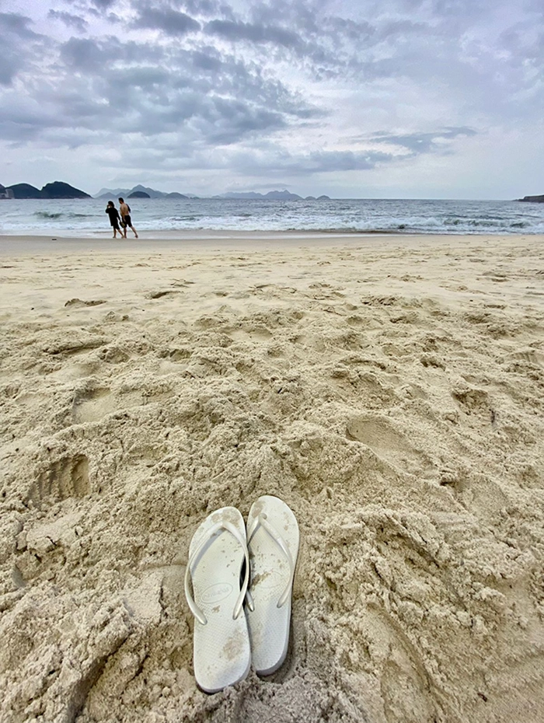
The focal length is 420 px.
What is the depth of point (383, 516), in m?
0.62
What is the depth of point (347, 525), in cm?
61.6
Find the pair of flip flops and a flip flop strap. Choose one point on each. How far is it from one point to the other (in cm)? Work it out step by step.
Pair of flip flops: pixel (230, 591), depth ≈ 56.5 cm
Flip flop strap: pixel (195, 556), depth ≈ 59.2 cm
Difference in the image plane ≈ 6.3 cm
Depth difference = 59.2 − 56.5 = 2.7 cm
Total distance = √(difference in the image plane² + depth difference²) = √(6.3² + 2.7²) = 6.9 cm
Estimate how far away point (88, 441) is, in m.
0.73
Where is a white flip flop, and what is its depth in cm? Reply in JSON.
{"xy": [219, 600], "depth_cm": 55.1}
